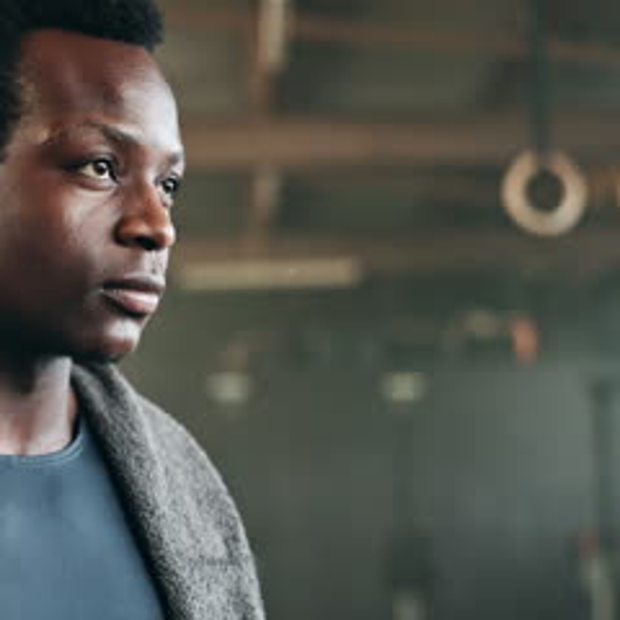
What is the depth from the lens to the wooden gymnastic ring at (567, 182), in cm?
355.9
